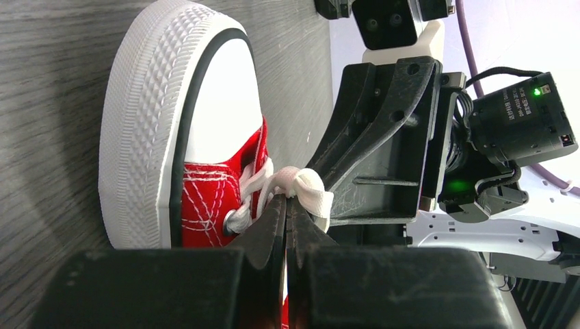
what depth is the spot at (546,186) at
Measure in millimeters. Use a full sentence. From the lens, the spot at (546,186) is about 314 mm away.
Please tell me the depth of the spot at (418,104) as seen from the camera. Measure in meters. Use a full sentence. The distance from the camera to the spot at (418,104) is 0.177 m.
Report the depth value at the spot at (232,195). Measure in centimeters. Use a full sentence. Looking through the camera, the spot at (232,195) is about 10.8 cm away.
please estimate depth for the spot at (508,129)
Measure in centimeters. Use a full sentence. The estimated depth of the spot at (508,129) from the camera is 21.4 cm.
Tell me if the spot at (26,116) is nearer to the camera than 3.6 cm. No.
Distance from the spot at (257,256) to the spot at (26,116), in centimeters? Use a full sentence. The direct distance between the spot at (26,116) and the spot at (257,256) works out to 7.5 cm.
